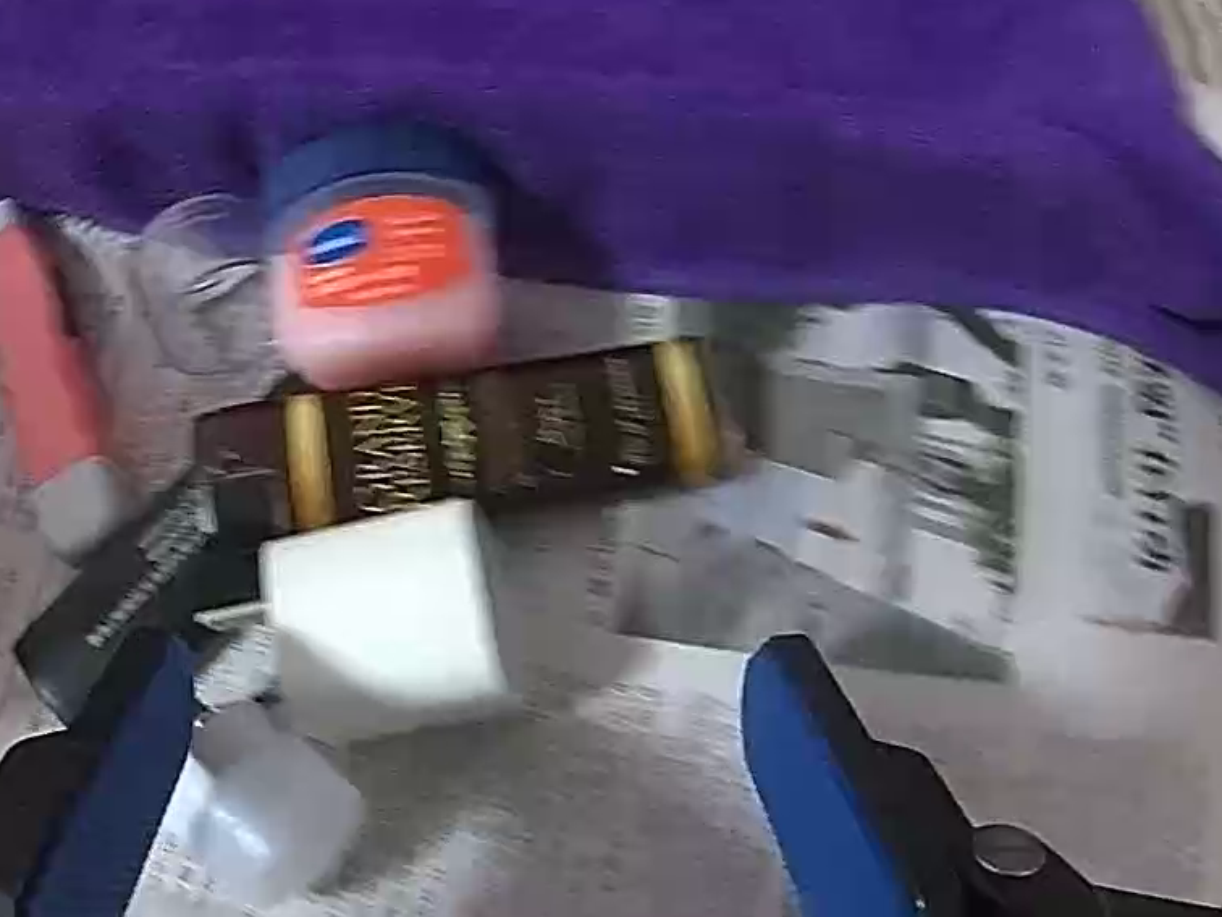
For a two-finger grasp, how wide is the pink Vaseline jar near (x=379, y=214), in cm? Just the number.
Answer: 3.3
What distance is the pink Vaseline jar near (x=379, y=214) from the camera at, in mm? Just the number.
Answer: 143
